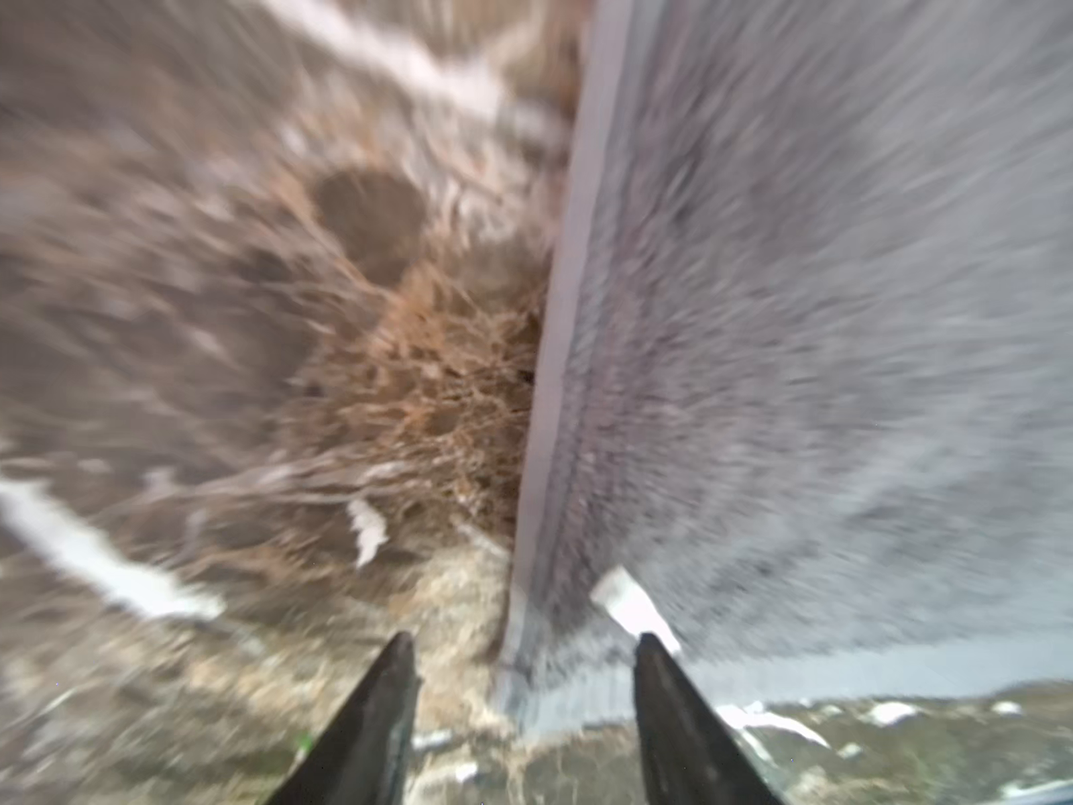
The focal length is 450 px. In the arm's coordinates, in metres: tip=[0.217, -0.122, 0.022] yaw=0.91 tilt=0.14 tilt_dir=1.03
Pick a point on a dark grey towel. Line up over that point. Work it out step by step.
Dark grey towel: pixel (938, 342)
Where the gripper would land: (508, 600)
Gap right in the image ≈ 0.077 m
Gap up in the image ≈ 0.060 m
Image right, in the arm's axes = (cos(yaw), sin(yaw)) = (cos(0.91), sin(0.91)) = (0.614, 0.790)
Image up, in the arm's axes = (-sin(yaw), cos(yaw)) = (-0.790, 0.614)
Move = gap right × image right + gap up × image up = 0.077 × (0.614, 0.790) + 0.060 × (-0.790, 0.614) = (0.000, 0.098) m
Goal = tip + move = (0.217, -0.122) + (0.000, 0.098) = (0.217, -0.024) m
Distance to move = √(0.000² + 0.098²) = 0.098 m
Already lined up (within 0.02 m)? 0.098 ≥ 0.02, so no
